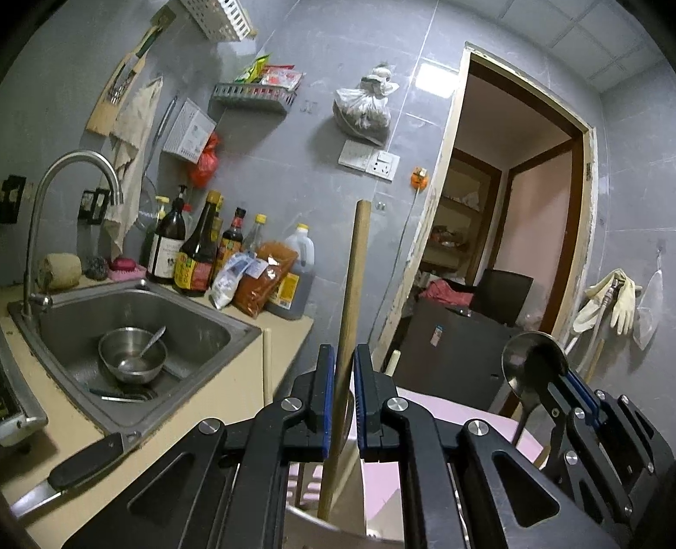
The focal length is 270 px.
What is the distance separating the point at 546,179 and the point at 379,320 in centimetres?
154.4

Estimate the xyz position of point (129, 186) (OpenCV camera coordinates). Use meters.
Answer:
(-0.467, -0.202, 0.435)

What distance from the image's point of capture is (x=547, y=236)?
46.69 inches

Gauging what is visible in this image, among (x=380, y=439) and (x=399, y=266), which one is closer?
(x=380, y=439)

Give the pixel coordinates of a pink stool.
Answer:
[460,421]

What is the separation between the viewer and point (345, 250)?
774mm

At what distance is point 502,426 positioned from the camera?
401 mm

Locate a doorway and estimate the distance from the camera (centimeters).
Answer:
(512, 209), 167.1 centimeters

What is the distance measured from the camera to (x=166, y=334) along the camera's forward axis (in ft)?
1.730

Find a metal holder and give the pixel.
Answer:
(313, 525)

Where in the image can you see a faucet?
[33,231]

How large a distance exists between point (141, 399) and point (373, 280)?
2.230 ft

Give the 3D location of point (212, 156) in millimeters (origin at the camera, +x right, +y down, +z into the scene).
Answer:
(-387, -369, 699)

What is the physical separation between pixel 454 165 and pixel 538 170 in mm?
767

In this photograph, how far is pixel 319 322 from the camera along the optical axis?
2.599 feet

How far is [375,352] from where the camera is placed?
31.54 inches

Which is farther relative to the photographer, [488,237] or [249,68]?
[488,237]

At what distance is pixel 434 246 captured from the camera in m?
2.056

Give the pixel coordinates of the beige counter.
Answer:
(201,417)

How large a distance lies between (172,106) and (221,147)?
26.3 centimetres

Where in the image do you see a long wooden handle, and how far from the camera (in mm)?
[353,296], 130 mm

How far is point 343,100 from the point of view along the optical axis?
0.641 meters

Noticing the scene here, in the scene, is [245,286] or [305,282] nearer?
[245,286]
